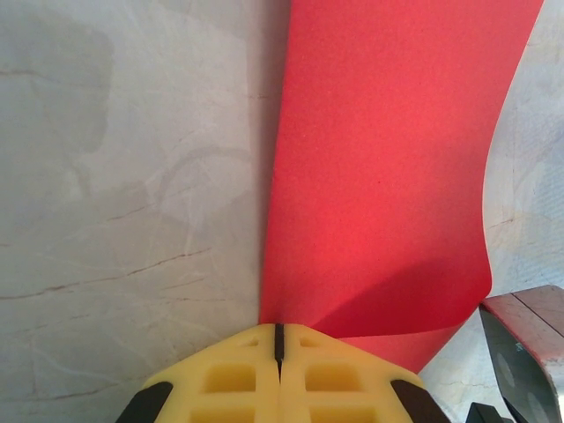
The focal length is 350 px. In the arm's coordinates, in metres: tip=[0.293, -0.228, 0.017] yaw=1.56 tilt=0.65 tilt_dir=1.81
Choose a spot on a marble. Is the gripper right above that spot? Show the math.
Marble: pixel (139, 105)
Where the gripper would land: (275, 339)
Offset right in the picture: about -0.029 m
Offset up in the picture: about 0.061 m
Picture right, in the arm's axes = (cos(yaw), sin(yaw)) = (cos(1.56), sin(1.56)) = (0.011, 1.000)
Picture up, in the arm's axes = (-sin(yaw), cos(yaw)) = (-1.000, 0.011)
Move = offset right * picture right + offset up * picture up = -0.029 * (0.011, 1.000) + 0.061 * (-1.000, 0.011) = (-0.061, -0.028) m
Target = tip + move = (0.293, -0.228) + (-0.061, -0.028) = (0.232, -0.256) m
Length of the move = sqrt((-0.061)^2 + (-0.028)^2) = 0.067 m
Lined up (within 0.02 m)? 0.067 >= 0.02, so no
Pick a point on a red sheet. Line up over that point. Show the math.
Red sheet: pixel (397, 84)
Where the gripper would land: (275, 339)
Offset right in the picture: about 0.033 m
Offset up in the picture: about 0.065 m
Picture right, in the arm's axes = (cos(yaw), sin(yaw)) = (cos(1.56), sin(1.56)) = (0.011, 1.000)
Picture up, in the arm's axes = (-sin(yaw), cos(yaw)) = (-1.000, 0.011)
Move = offset right * picture right + offset up * picture up = 0.033 * (0.011, 1.000) + 0.065 * (-1.000, 0.011) = (-0.065, 0.034) m
Target = tip + move = (0.293, -0.228) + (-0.065, 0.034) = (0.228, -0.194) m
Length of the move = sqrt((-0.065)^2 + 0.034^2) = 0.073 m
Lined up already (within 0.02 m)? 0.073 >= 0.02, so no
